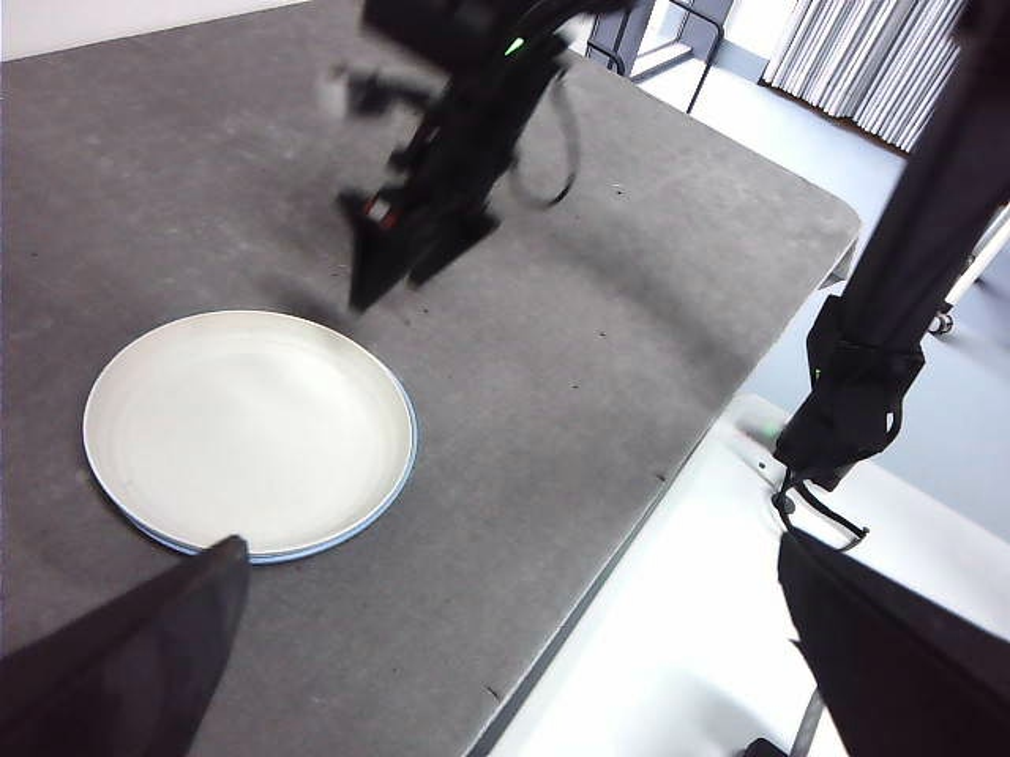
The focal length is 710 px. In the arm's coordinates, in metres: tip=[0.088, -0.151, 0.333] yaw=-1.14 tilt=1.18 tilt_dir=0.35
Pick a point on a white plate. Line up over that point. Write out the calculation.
White plate: pixel (250, 425)
Spot straight below the gripper: below the image
Offset right in the image: about -0.135 m
Offset up in the image: about 0.278 m
Image right, in the arm's axes = (cos(yaw), sin(yaw)) = (cos(-1.14), sin(-1.14)) = (0.418, -0.909)
Image up, in the arm's axes = (-sin(yaw), cos(yaw)) = (0.909, 0.418)
Move = offset right * image right + offset up * image up = -0.135 * (0.418, -0.909) + 0.278 * (0.909, 0.418) = (0.196, 0.239) m
Target = tip + move = (0.088, -0.151) + (0.196, 0.239) = (0.284, 0.088) m
Length of the move = sqrt(0.196^2 + 0.239^2) = 0.309 m
Lined up before moving (within 0.02 m)? 0.309 >= 0.02, so no
